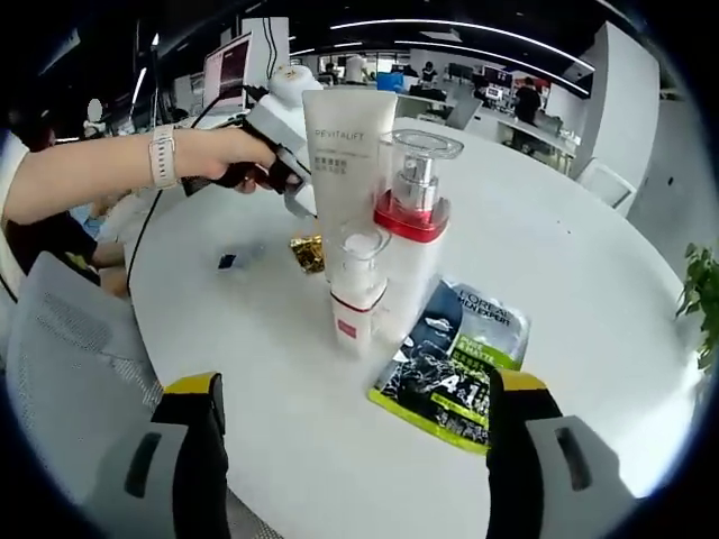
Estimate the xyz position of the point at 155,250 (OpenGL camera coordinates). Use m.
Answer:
(-0.340, 0.032, -0.294)

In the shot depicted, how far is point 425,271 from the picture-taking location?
138 mm

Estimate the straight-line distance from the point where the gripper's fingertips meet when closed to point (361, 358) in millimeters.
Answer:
70

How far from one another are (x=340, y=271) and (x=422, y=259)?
1.79 inches

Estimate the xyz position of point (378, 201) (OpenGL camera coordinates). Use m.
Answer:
(0.012, 0.037, -0.125)

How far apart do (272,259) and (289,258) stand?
0.02m

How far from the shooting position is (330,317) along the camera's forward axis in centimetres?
22.3

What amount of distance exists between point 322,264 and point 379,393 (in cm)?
15.5

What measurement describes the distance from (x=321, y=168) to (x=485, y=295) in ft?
0.70

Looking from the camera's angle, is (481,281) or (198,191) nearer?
(481,281)

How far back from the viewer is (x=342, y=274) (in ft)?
0.41

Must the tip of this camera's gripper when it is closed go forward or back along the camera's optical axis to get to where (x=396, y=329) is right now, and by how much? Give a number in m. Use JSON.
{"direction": "forward", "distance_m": 0.057}

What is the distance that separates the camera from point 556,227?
0.34 metres

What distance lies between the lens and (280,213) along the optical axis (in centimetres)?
34.7

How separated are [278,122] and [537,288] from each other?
13.73 inches

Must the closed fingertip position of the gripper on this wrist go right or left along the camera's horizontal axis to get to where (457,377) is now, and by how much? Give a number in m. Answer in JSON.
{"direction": "right", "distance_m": 0.074}

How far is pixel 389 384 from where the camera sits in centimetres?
17.5

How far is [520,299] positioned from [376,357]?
0.609ft

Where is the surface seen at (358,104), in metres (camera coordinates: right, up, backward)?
(0.001, 0.086, -0.102)

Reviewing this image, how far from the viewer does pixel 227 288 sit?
24.6cm

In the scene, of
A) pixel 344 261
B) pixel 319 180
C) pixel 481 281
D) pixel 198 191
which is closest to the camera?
pixel 344 261

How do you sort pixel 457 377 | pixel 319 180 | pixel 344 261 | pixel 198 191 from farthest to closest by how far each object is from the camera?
1. pixel 198 191
2. pixel 457 377
3. pixel 319 180
4. pixel 344 261

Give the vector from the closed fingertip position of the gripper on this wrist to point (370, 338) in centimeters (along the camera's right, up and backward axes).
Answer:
(-0.2, 0.6, -3.8)

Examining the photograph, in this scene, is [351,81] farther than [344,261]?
Yes

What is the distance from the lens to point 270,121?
0.17 m

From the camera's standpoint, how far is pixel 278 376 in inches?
7.10

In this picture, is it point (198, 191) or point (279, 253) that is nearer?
point (279, 253)
